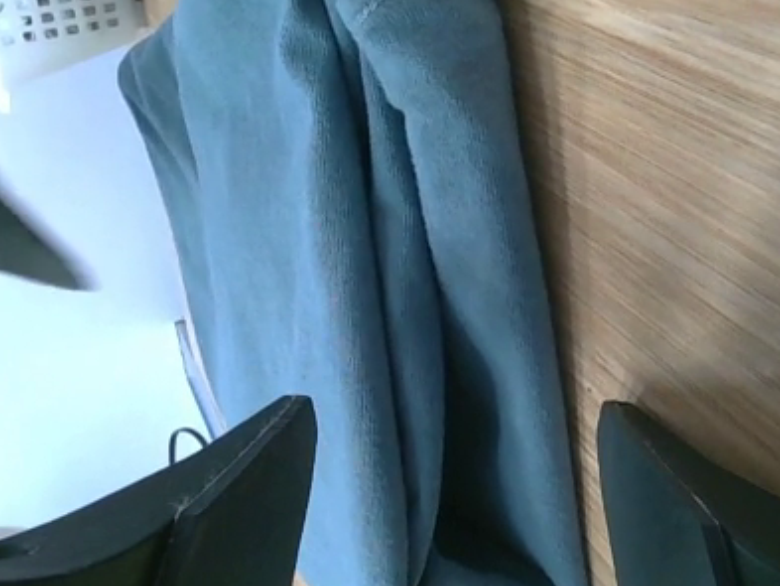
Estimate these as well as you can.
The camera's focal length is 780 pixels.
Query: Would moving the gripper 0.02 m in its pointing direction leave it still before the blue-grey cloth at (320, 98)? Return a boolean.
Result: true
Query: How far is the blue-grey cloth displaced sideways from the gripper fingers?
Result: 0.026 m left
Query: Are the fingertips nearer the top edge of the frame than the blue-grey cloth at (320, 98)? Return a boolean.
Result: false
